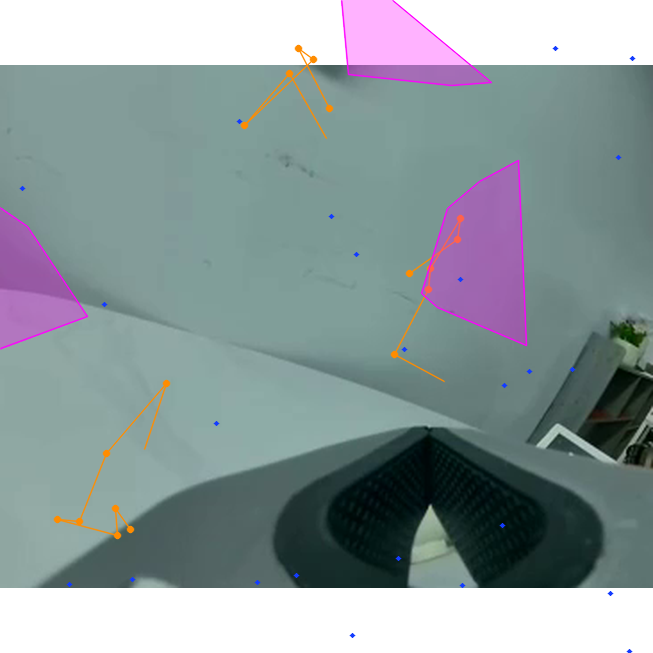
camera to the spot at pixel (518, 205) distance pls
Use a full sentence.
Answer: The z-distance from the camera to the spot at pixel (518, 205) is 38.9 cm.
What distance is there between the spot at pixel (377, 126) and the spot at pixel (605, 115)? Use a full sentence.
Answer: distance from the spot at pixel (377, 126) to the spot at pixel (605, 115) is roughly 59.2 cm
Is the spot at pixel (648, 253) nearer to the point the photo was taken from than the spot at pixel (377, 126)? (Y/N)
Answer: N.
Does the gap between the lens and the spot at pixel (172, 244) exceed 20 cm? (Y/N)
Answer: Y.
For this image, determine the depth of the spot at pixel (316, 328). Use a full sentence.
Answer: In camera coordinates, the spot at pixel (316, 328) has a depth of 47.1 cm.
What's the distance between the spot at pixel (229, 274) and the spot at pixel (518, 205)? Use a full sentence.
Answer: Measured point to point, the spot at pixel (229, 274) and the spot at pixel (518, 205) are 53.0 cm apart.
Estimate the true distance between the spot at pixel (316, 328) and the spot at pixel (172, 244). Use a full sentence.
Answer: The spot at pixel (316, 328) and the spot at pixel (172, 244) sit about 26.0 cm from each other.
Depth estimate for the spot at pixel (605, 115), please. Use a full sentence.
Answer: The distance between the lens and the spot at pixel (605, 115) is 28.1 cm.
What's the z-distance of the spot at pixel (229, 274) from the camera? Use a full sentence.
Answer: Looking through the camera, the spot at pixel (229, 274) is about 42.4 cm away.
